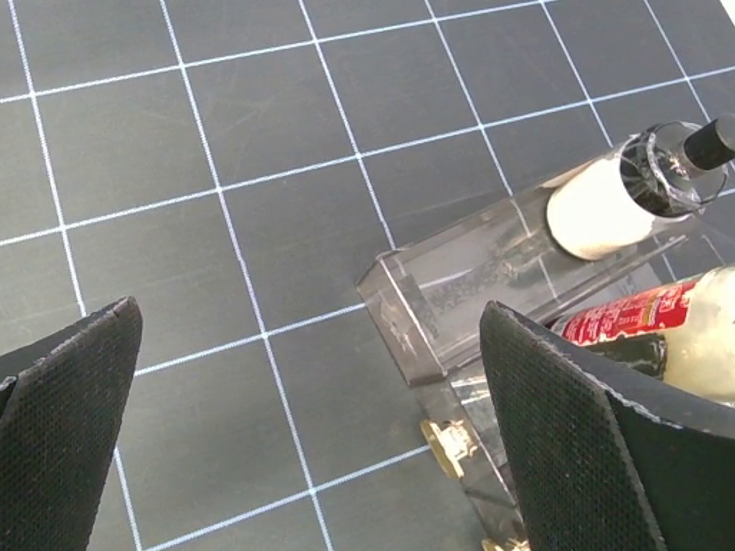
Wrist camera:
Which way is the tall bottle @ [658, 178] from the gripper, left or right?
To grasp the tall bottle @ [658, 178], the jaws have to slide right.

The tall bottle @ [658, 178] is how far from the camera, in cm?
The picture puts the tall bottle @ [658, 178] at a depth of 33.1 cm.

